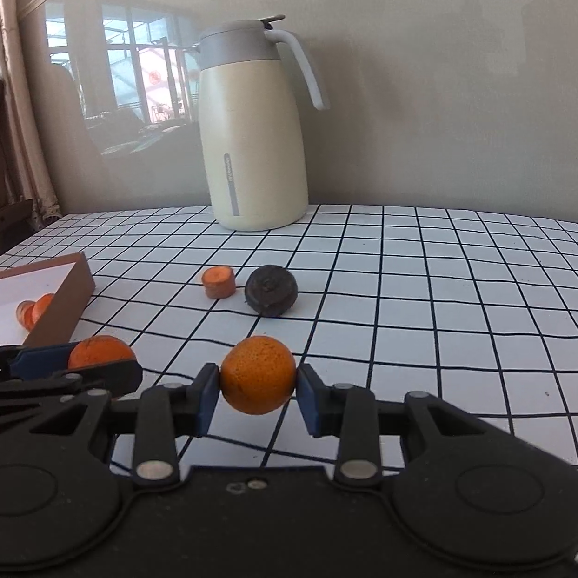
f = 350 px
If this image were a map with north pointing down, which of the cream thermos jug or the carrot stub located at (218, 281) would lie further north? The carrot stub.
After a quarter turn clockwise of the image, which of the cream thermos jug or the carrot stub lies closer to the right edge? The cream thermos jug.
